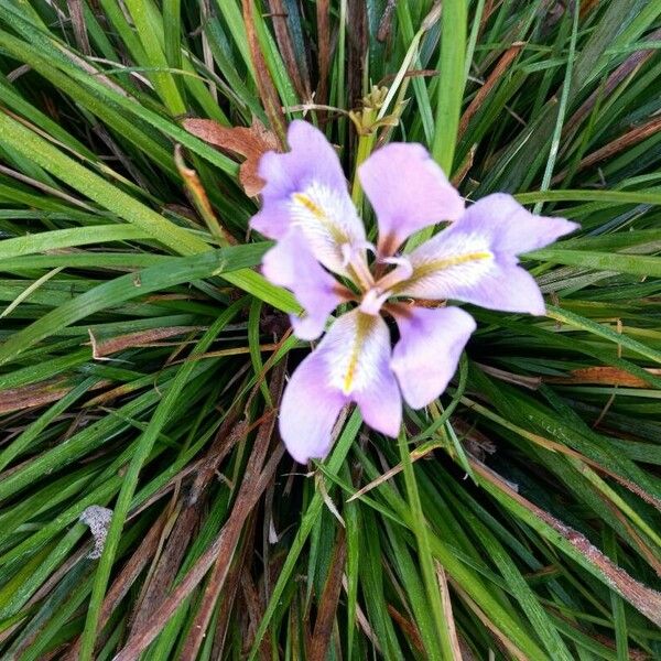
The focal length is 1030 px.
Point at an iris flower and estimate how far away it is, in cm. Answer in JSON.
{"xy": [383, 280], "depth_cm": 23.8}
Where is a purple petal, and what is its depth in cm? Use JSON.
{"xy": [484, 258], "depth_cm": 23.1}
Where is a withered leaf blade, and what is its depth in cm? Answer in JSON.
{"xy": [239, 145], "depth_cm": 28.1}
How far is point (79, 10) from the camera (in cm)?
31.5
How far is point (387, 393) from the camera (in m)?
0.226
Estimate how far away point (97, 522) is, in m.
0.315
